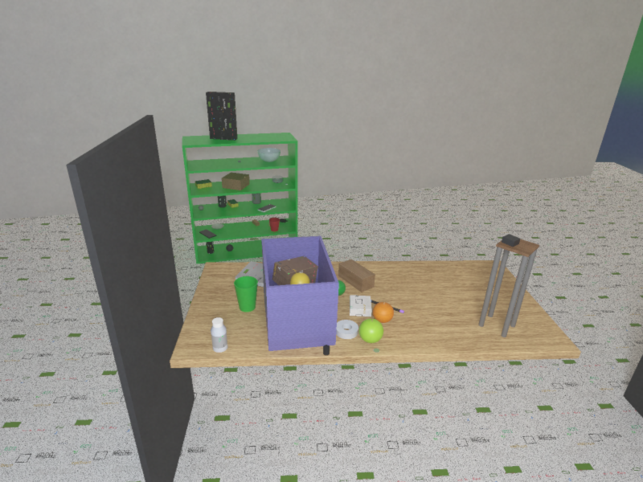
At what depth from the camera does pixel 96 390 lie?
2078 mm

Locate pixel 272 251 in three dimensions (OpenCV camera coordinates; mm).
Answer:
(-164, 36, 1436)

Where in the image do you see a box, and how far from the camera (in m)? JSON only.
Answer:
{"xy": [292, 267], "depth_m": 1.347}

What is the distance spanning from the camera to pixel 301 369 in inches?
88.19

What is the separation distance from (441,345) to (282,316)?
0.49 metres

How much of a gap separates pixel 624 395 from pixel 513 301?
138.8cm

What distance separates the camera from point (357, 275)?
60.44 inches

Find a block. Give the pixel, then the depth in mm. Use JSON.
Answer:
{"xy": [356, 275], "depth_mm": 1539}

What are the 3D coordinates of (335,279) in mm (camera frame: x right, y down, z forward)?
(39, 109, 1198)

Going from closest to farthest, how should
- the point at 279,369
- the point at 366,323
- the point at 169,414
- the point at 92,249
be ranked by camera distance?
the point at 92,249 → the point at 366,323 → the point at 169,414 → the point at 279,369

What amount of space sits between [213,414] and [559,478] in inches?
58.86

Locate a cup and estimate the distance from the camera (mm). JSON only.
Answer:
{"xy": [246, 294], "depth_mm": 1377}

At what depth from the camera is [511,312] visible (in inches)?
50.87

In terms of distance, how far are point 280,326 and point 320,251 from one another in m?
0.32

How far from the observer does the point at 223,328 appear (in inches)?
48.02

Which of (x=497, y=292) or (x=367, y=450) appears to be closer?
(x=497, y=292)

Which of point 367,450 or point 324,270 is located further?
point 367,450

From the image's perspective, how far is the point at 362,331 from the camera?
1.27 meters

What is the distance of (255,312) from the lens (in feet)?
4.65

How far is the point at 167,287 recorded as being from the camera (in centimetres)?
161.2

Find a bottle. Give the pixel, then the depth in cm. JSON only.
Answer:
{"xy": [219, 335], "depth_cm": 121.4}
